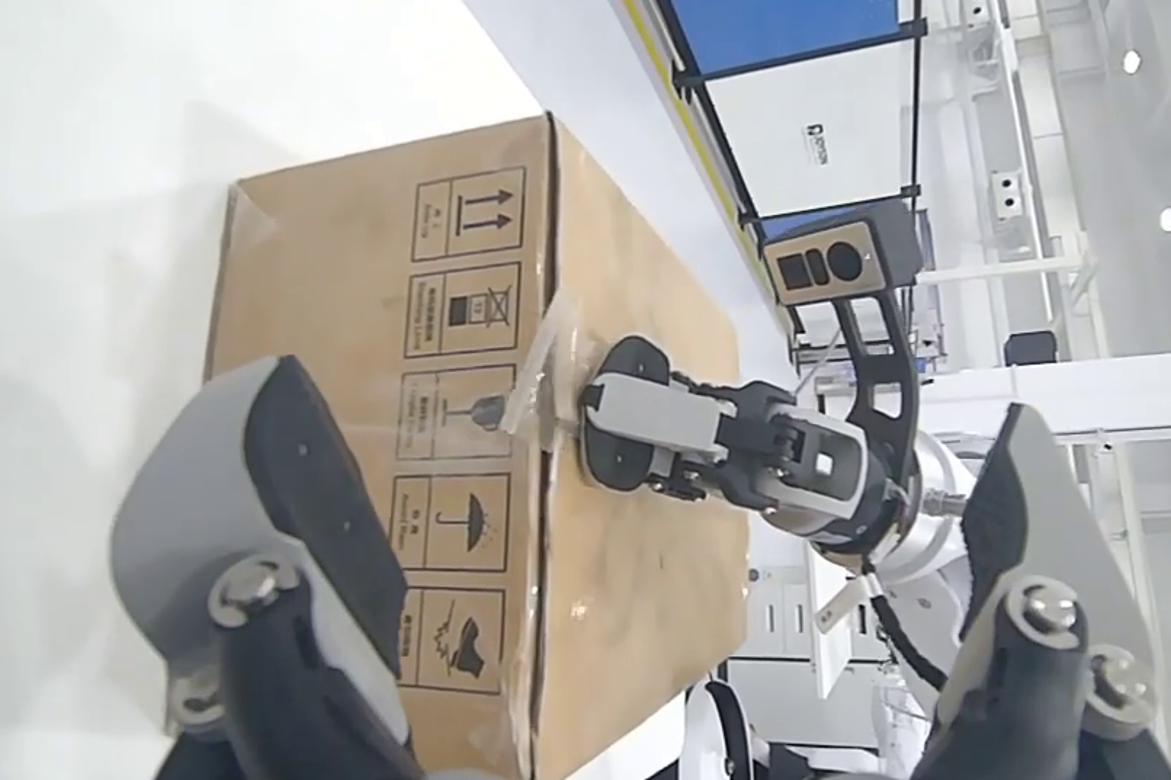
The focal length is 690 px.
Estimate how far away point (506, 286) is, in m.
0.262
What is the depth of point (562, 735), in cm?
23.5
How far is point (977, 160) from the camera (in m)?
5.703
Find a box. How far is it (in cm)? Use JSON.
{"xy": [565, 603], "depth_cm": 24.3}
